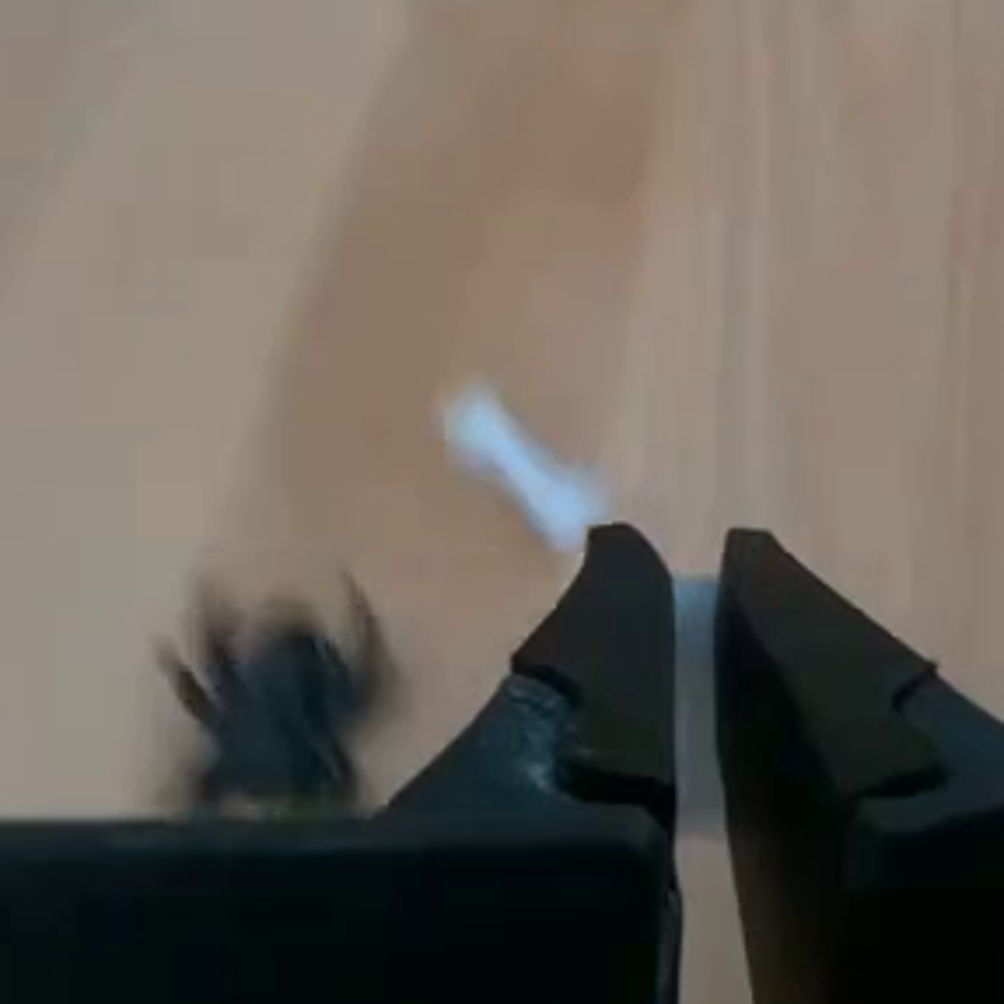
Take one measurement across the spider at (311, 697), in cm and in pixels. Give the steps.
Actual size ≈ 2.3 cm
Endpoints: (183, 706), (386, 692)
Size in pixels = sqrt((386 - 183)^2 + (706 - 692)^2) = 203 px
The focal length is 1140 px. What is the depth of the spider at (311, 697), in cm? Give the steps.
Distance from the camera = focal length * actual size / size in pixels = 1140 * 2.3 / 203 = 12.9 cm
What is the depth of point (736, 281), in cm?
15.9
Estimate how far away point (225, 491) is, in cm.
14.4
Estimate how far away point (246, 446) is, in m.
0.15
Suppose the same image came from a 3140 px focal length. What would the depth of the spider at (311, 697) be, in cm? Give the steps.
Distance from the camera = focal length * actual size / size in pixels = 3140 * 2.3 / 203 = 35.6 cm
